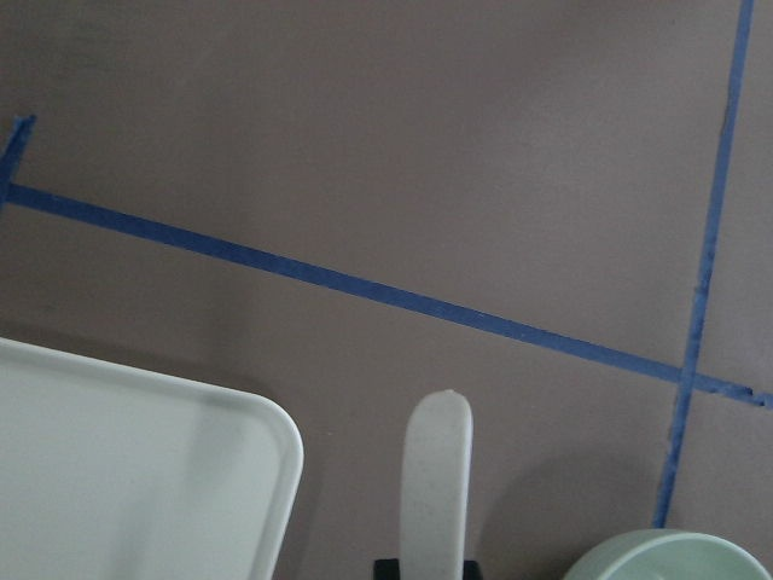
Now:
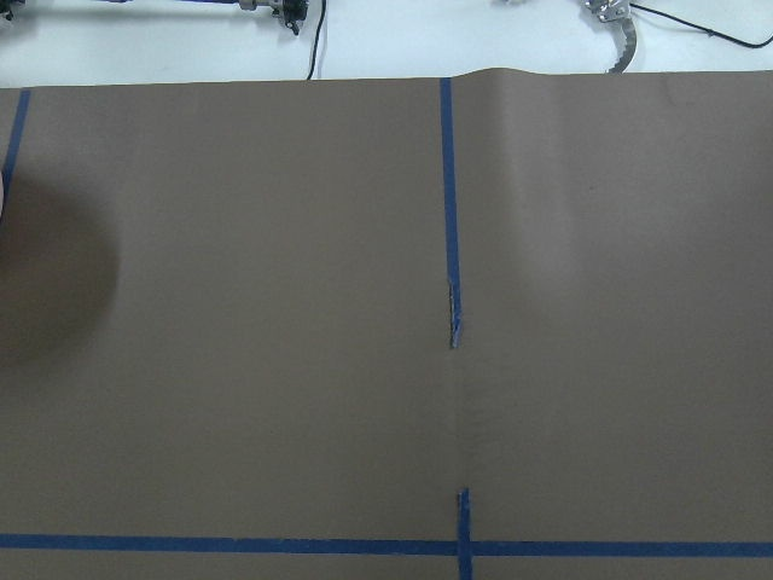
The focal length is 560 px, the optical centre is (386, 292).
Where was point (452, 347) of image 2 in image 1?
out of view
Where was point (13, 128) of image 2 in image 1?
out of view
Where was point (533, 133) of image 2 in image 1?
out of view
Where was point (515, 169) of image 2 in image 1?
out of view
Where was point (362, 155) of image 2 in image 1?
out of view
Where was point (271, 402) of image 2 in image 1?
out of view
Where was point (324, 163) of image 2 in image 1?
out of view
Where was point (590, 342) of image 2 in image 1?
out of view
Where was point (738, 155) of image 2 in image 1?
out of view
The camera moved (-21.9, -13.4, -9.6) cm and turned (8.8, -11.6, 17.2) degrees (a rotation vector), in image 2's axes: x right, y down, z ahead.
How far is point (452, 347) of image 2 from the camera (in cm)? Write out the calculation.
In image 1: out of view, so can't triangulate
Estimated depth ≈ 42.7 cm
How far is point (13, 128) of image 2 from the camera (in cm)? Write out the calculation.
In image 1: out of view, so can't triangulate
Estimated depth ≈ 50.3 cm
